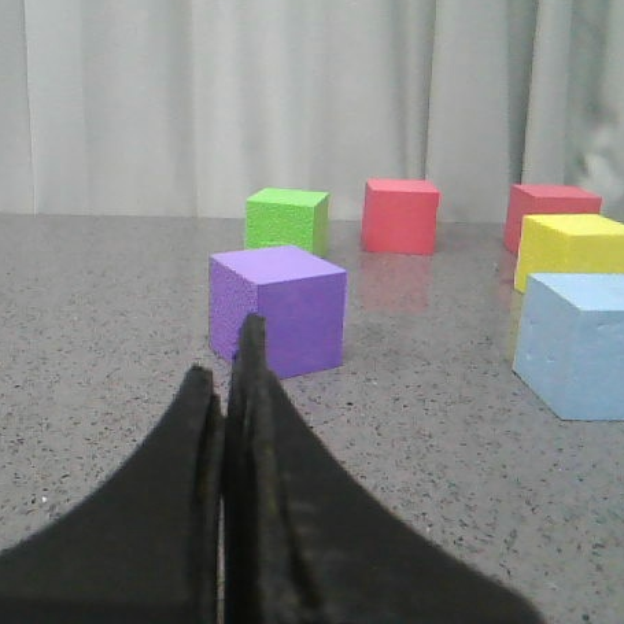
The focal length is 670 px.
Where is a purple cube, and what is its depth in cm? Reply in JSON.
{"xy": [283, 284], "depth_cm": 36.5}
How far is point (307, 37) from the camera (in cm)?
71.5
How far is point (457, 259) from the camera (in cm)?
62.2
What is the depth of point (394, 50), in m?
0.721
